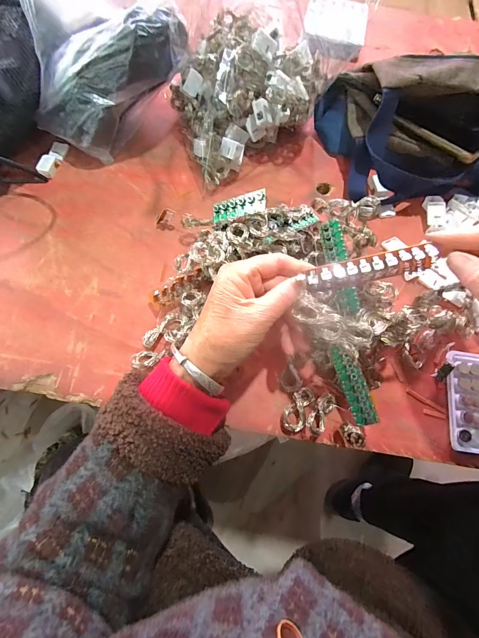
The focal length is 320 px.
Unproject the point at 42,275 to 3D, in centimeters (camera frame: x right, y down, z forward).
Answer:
(-22.1, -4.9, 35.3)

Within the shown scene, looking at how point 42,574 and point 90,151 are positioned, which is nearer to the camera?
point 42,574

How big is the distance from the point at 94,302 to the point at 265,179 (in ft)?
0.836

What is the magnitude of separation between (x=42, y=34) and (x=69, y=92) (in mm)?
51

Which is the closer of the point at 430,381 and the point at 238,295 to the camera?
the point at 238,295

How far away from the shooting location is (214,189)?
15.33 inches

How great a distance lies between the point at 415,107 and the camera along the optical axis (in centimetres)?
40.6

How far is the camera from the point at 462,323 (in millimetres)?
332

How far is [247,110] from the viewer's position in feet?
1.216

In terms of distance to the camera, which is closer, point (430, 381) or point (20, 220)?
point (430, 381)

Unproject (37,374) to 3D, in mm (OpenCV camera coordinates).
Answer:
(-201, 55, 314)

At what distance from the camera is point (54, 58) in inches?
13.62

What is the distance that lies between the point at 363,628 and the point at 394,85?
0.479m

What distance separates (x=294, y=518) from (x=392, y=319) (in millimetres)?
690

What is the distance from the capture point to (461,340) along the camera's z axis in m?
0.338

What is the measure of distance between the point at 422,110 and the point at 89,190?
436 millimetres

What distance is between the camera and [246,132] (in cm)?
38.5

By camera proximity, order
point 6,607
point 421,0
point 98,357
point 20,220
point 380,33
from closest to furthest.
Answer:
point 6,607
point 98,357
point 20,220
point 380,33
point 421,0

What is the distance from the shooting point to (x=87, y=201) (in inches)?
15.31

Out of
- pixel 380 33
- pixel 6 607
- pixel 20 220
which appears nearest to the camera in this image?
pixel 6 607

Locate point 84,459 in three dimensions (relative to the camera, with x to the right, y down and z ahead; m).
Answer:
(-0.123, 0.112, 0.250)

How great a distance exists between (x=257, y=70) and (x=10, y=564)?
20.45 inches

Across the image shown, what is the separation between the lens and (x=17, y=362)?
318 millimetres
